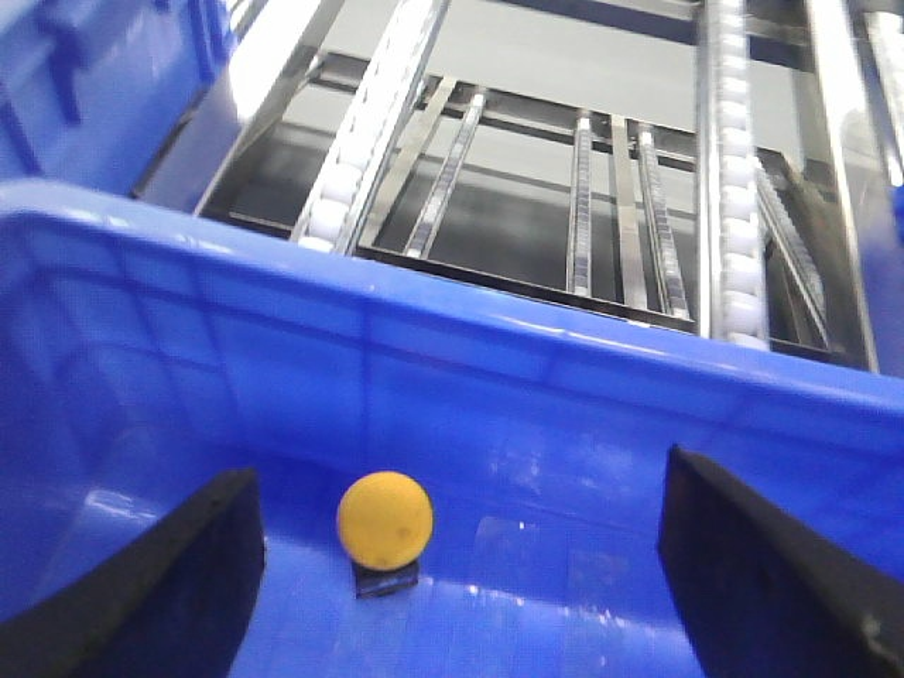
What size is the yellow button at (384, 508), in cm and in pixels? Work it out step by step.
Physical size ≈ 3.8 cm
Edges: (384, 472), (384, 569)
Apparent size = 569 - 472 = 97 px
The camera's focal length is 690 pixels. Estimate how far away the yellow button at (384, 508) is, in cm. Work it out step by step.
Distance = focal length × physical size / apparent size = 690 × 3.8 / 97 = 27.0 cm
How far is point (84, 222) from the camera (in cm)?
24.3
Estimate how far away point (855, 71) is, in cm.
64.9
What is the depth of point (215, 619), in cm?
9.6
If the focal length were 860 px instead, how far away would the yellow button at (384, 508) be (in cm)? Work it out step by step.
Distance = focal length × physical size / apparent size = 860 × 3.8 / 97 = 33.7 cm
